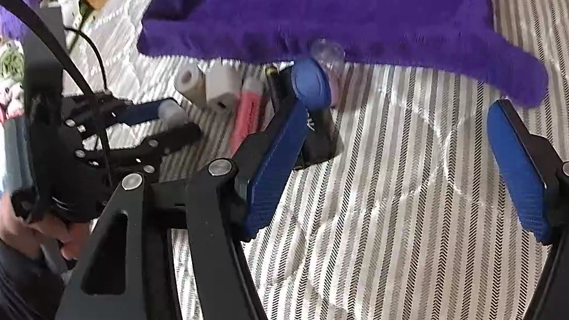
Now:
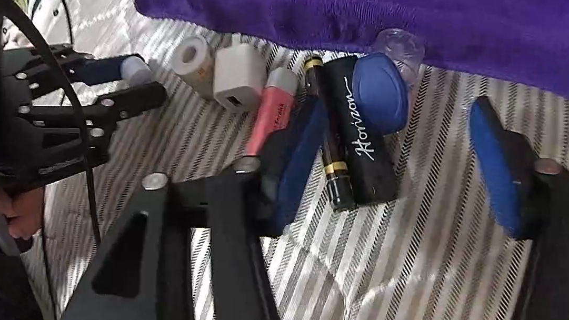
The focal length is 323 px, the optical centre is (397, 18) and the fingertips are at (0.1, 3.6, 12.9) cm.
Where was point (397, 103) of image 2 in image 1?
[320, 89]
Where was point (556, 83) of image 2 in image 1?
[446, 64]
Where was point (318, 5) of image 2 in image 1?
[274, 32]
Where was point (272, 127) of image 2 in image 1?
[247, 128]
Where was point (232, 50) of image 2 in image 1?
[216, 69]
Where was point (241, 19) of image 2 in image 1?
[221, 49]
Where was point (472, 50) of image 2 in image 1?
[377, 47]
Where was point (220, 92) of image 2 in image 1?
[211, 100]
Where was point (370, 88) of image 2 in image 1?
[303, 82]
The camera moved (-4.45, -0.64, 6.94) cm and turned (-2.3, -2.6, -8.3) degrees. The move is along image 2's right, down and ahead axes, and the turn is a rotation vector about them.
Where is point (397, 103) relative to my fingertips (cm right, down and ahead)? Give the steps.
Same point in image 1: (320, 89)
Lens distortion: small
With the camera's turn undone = (320, 89) rotated by (2.3, 2.6, 8.3) degrees = (327, 64)
Disparity in x = 327 - 397 = -70 px
Pixels from centre = 327 - 397 = -70 px
Depth = (focal length × move right - pixels from centre × move ahead) / disparity = (323 × (-4.45) - (-70) × 6.94) / (-70) = (-1437.35 - (-485.8)) / (-70) = -951.55 / (-70) = 13.6 cm
Right of the camera = (x - centre x) × depth / focal length = (397 - 397) × 13.6 / 323 = 0.0 cm
Down from the camera = (y - centre y) × depth / focal length = (103 - 18) × 13.6 / 323 = 3.6 cm
Offset = (right, down, depth) - fingertips = (0.0, 3.6, 13.6) - (0.1, 3.6, 12.9) = (-0.1, 0.0, 0.7) cm
If I closed now, would that point be between the fingertips? maybe
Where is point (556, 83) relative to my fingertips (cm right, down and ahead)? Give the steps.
Same point in image 1: (446, 64)
Lens distortion: too large to triangulate
Depth ≈ 15.0 cm
Right of the camera ≈ 8.2 cm
Down from the camera ≈ 3.4 cm
Offset = (right, down, depth) - fingertips = (8.2, 3.4, 15.0) - (0.1, 3.6, 12.9) = (8.1, -0.2, 2.1) cm
If I closed now, would that point be between the fingertips? no
